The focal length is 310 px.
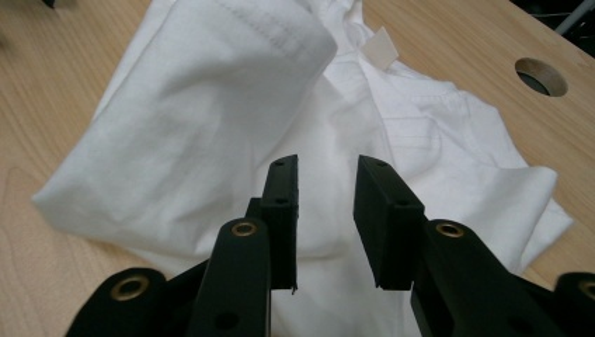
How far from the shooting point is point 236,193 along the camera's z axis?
0.457 ft

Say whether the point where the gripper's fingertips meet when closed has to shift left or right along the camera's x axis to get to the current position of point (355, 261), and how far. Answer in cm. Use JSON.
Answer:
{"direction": "right", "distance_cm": 2.3}

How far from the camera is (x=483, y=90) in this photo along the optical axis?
0.850 ft

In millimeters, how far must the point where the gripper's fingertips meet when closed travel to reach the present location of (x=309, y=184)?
71

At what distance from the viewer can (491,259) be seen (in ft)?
0.198

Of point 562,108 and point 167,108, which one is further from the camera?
point 562,108

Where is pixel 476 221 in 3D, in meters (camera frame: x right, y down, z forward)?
(0.101, 0.030, 0.171)

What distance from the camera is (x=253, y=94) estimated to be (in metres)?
0.137

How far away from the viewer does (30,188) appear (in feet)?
0.530

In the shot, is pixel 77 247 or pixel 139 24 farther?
pixel 139 24

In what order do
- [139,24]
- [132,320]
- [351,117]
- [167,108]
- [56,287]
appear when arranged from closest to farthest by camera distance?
[132,320] < [167,108] < [56,287] < [351,117] < [139,24]

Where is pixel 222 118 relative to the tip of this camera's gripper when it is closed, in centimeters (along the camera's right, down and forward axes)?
(-4.0, -2.7, 1.6)

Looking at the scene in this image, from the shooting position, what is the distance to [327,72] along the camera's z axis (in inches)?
8.59

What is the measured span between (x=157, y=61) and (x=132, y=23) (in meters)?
0.169

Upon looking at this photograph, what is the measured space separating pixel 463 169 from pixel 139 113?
18.9 centimetres

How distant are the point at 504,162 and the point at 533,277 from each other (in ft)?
0.254

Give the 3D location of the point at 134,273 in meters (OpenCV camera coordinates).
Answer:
(-0.033, 0.021, 0.061)

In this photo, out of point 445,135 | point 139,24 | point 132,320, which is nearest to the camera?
point 132,320

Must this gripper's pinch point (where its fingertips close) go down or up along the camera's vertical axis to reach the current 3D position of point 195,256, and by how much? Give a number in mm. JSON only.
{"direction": "down", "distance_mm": 32}

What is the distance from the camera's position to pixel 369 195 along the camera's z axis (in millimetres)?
88

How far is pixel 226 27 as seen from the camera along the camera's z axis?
0.380 ft

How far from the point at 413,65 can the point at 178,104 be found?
8.44 inches

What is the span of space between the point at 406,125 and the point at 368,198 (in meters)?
0.113

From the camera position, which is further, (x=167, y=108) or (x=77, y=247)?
(x=77, y=247)

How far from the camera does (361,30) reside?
0.817 ft

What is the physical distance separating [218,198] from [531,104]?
0.905 feet

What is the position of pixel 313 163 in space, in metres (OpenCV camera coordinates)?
(0.010, -0.003, 0.190)
